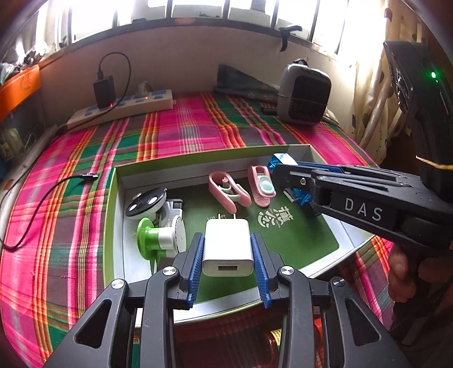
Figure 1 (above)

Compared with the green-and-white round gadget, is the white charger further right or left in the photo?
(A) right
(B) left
A
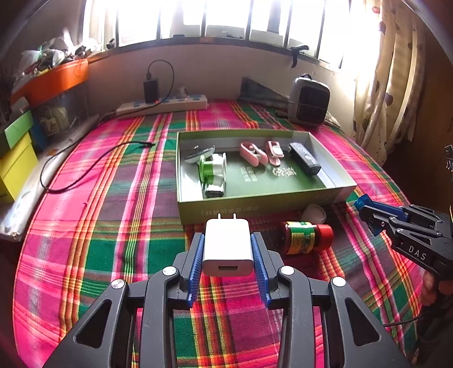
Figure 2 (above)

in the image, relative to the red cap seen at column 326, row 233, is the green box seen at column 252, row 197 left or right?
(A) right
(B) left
B
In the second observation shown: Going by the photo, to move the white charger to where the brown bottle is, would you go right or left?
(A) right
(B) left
A
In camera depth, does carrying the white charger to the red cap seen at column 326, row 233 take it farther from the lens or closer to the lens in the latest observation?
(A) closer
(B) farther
B
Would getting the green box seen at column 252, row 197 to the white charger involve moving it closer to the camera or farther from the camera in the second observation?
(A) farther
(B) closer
B
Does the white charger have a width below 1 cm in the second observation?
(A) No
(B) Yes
A
